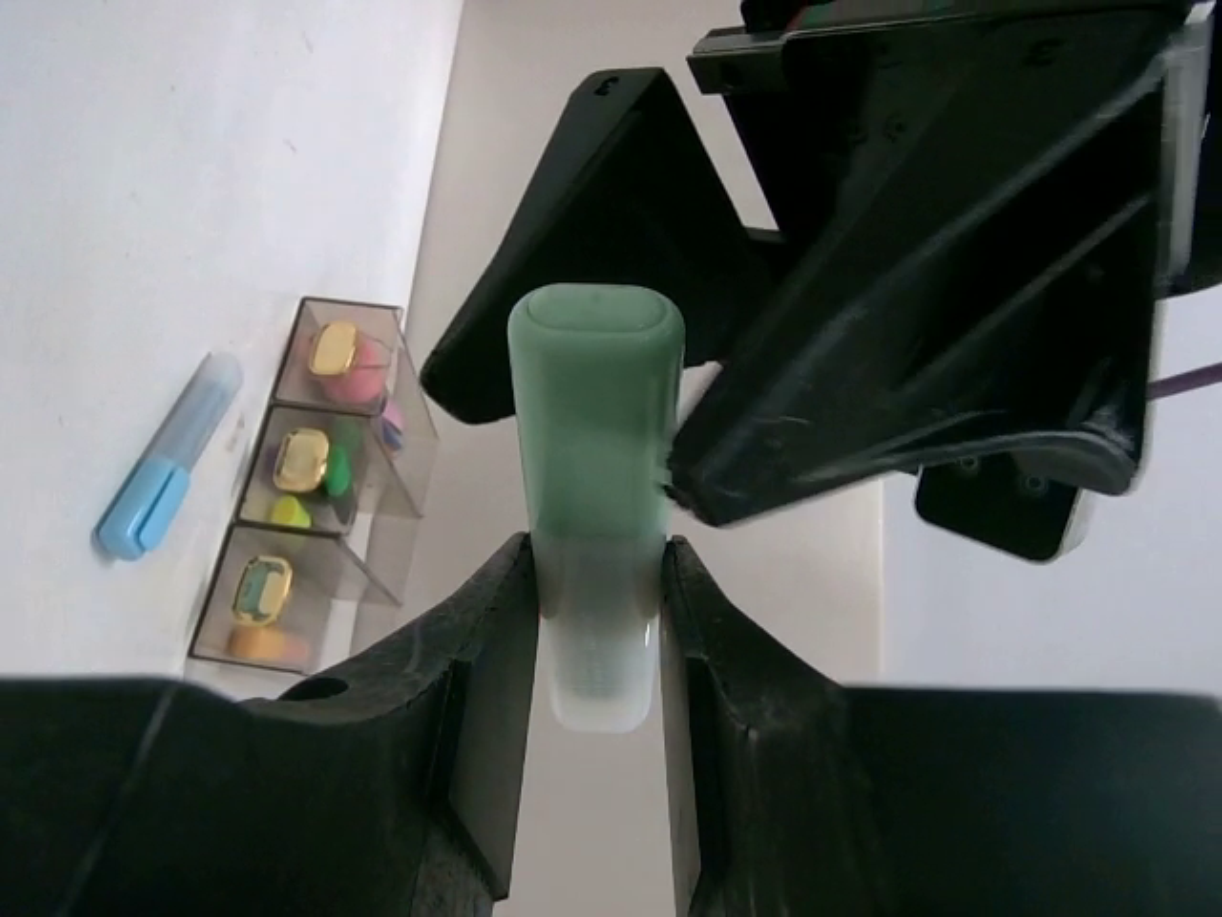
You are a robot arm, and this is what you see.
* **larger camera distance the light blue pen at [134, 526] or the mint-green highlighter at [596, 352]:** light blue pen
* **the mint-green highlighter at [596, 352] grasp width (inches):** 0.9
